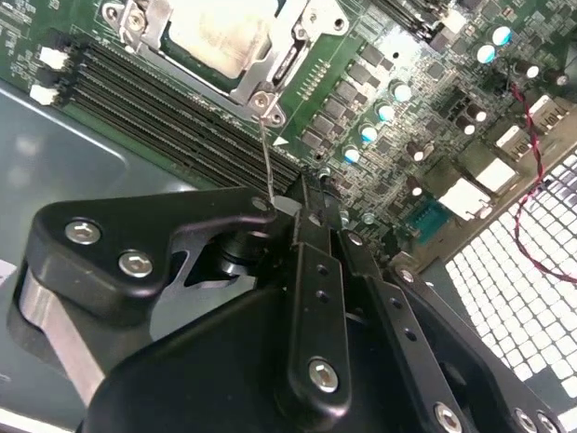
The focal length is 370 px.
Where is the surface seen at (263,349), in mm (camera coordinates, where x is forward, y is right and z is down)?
(71, -5, 25)

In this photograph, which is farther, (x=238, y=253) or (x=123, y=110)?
(x=123, y=110)

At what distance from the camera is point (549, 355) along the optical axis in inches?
5.28

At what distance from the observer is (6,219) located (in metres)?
0.245

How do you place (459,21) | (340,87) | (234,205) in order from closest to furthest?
(234,205) → (459,21) → (340,87)

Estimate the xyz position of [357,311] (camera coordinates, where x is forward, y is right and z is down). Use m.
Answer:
(0.097, 0.018, 0.025)

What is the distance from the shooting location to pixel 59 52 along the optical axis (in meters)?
0.171

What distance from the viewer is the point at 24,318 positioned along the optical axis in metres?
0.075

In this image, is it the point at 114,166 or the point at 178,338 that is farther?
the point at 114,166

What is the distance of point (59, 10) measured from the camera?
17.5 centimetres

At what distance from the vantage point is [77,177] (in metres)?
0.209

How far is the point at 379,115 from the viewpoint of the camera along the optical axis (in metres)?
0.190

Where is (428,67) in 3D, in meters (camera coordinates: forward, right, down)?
(0.184, 0.070, -0.075)

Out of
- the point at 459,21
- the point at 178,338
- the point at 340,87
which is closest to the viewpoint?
the point at 178,338

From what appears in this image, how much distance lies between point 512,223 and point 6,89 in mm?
267

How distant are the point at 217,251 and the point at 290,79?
114mm

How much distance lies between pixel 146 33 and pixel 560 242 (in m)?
0.206

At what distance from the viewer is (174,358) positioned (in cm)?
6.1

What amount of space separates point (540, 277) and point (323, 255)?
109 millimetres

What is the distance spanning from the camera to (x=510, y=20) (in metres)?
0.171

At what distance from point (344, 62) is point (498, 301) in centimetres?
13.3

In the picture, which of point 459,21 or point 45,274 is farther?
point 459,21

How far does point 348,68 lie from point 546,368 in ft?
0.501
